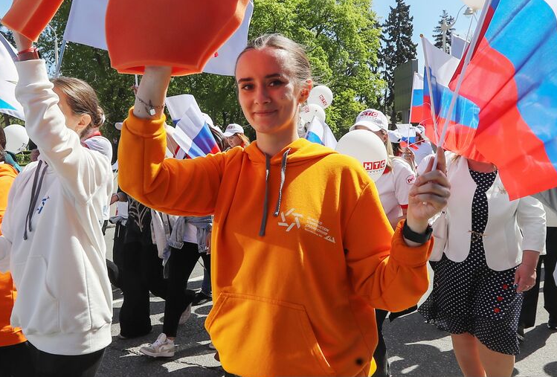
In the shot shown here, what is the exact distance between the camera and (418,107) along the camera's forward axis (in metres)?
6.40

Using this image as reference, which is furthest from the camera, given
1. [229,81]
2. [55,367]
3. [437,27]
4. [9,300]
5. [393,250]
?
[437,27]

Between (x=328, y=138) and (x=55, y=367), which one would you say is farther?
(x=328, y=138)

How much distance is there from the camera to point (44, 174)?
239 centimetres

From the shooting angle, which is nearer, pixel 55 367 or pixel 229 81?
pixel 55 367

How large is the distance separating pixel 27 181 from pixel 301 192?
4.26 ft

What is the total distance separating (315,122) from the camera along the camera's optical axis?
5809 mm

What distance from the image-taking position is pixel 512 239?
3.53 meters

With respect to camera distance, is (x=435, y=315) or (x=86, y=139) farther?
(x=435, y=315)

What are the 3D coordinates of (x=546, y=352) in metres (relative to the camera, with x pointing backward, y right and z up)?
(-5.13, 2.36, -1.44)

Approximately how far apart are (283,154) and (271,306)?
50cm

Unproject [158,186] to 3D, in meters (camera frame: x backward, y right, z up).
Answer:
(-1.84, -0.38, 0.01)

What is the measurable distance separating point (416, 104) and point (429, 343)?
10.5 ft

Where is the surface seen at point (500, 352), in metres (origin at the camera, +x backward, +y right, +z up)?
(-3.47, 1.32, -0.97)

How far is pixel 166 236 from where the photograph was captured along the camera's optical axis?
508 centimetres

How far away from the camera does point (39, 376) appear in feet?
7.45

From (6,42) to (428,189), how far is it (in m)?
3.73

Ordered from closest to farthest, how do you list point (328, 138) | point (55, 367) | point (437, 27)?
point (55, 367) → point (328, 138) → point (437, 27)

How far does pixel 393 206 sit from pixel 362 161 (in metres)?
0.47

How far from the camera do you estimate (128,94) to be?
29804mm

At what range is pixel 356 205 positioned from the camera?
184 cm

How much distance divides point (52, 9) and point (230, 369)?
1.29m

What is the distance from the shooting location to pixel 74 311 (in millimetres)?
2279
